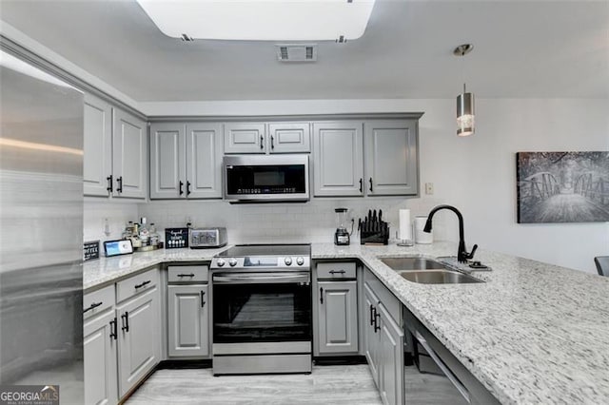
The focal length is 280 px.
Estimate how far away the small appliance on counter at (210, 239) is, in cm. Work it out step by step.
Endpoints: (188, 239), (227, 237)
True size ~ 36.5 cm
Size in pixels = sqrt((227 - 188)**2 + (239 - 237)**2) = 39 px
Distance = focal length * true size / size in pixels = 280 * 36.5 / 39 = 262.1 cm
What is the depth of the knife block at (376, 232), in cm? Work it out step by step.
Endpoints: (359, 233), (389, 233)
True size ~ 29.0 cm
Size in pixels = 389 - 359 = 30 px
Distance = focal length * true size / size in pixels = 280 * 29.0 / 30 = 270.7 cm
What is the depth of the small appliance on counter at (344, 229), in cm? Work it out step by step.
Endpoints: (344, 207), (343, 245)
True size ~ 37.7 cm
Size in pixels = sqrt((344 - 343)**2 + (245 - 207)**2) = 38 px
Distance = focal length * true size / size in pixels = 280 * 37.7 / 38 = 277.8 cm
